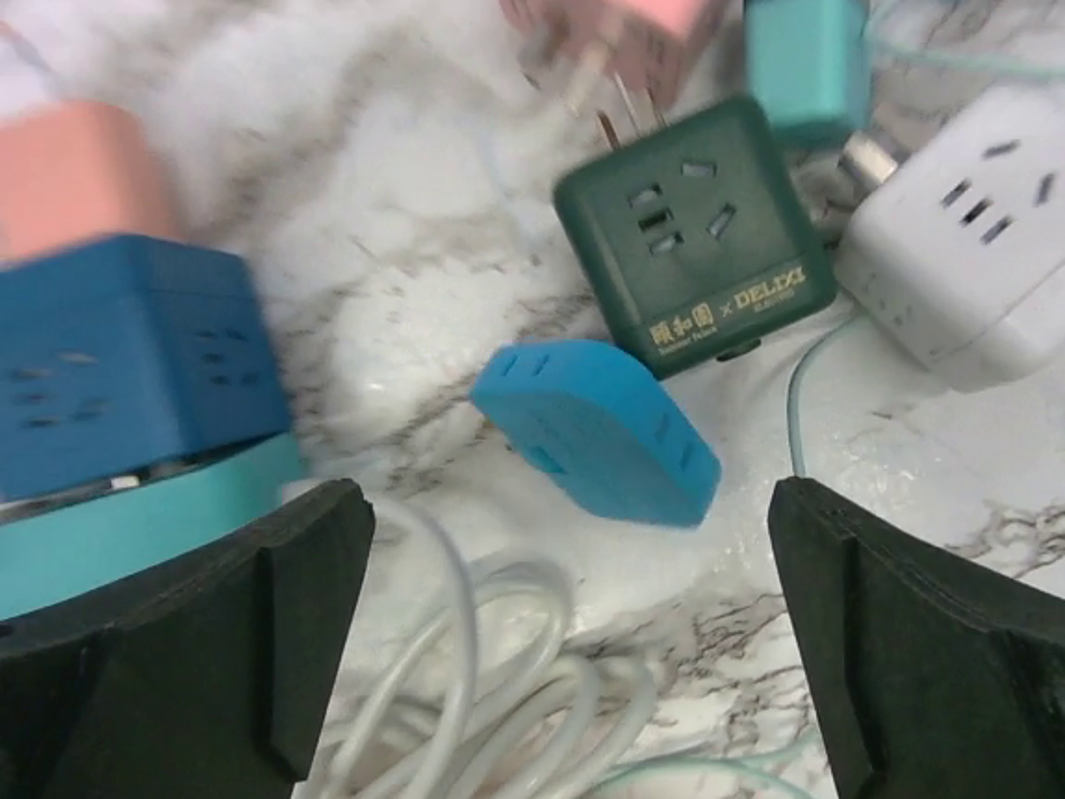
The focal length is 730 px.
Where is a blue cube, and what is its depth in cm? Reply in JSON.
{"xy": [138, 362], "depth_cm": 18.3}
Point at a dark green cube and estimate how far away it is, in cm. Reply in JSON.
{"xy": [694, 240], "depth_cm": 17.6}
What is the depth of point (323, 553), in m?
0.125
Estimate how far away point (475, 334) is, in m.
0.239
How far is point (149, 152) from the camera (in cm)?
21.2
